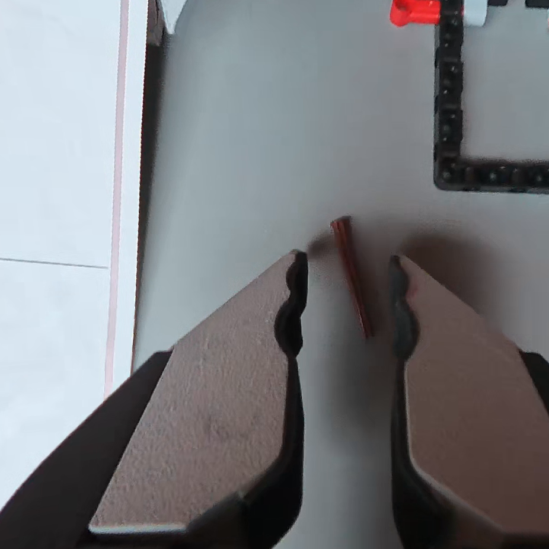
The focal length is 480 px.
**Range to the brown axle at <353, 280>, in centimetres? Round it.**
15 cm

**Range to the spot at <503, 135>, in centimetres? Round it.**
16 cm

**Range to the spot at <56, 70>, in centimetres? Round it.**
15 cm

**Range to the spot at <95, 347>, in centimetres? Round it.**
16 cm

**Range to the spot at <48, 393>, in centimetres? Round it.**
16 cm

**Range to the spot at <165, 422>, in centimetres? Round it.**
8 cm

